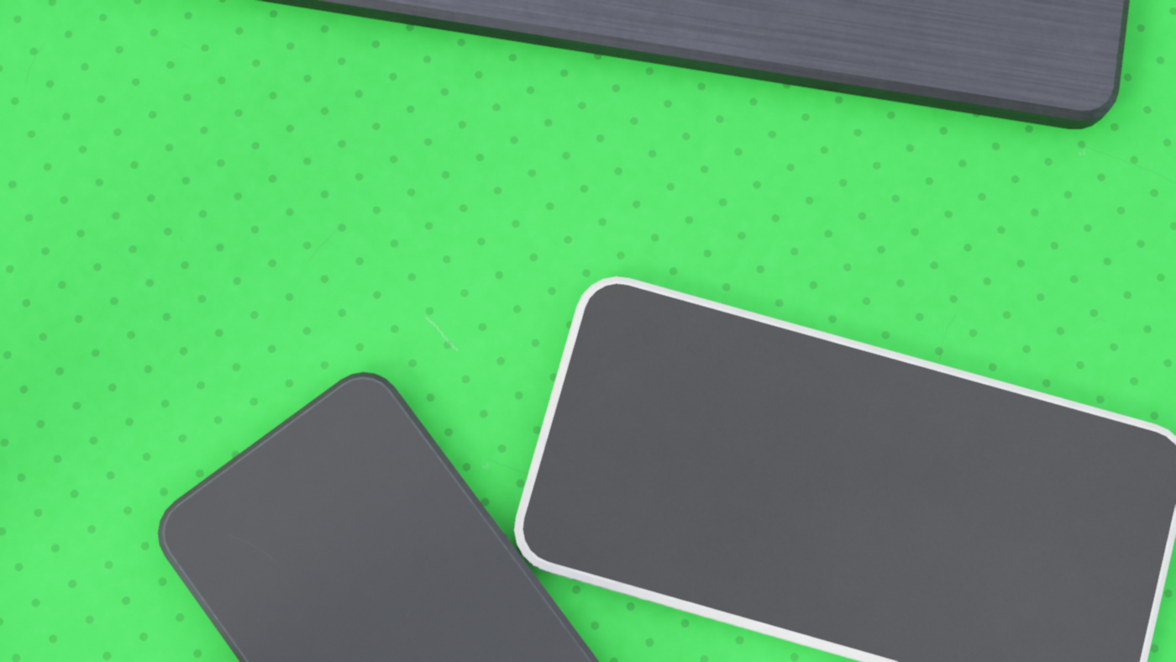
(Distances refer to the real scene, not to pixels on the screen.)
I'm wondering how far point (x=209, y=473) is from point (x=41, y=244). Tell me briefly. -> Just about 7.3 centimeters.
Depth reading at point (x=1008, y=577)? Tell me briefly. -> Depth: 46.8 centimeters.
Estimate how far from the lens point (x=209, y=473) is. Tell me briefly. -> Estimated at 47.9 centimeters.
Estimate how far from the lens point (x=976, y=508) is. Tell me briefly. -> Around 47.1 centimeters.
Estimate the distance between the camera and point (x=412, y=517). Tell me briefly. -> Its depth is about 46.9 centimeters.
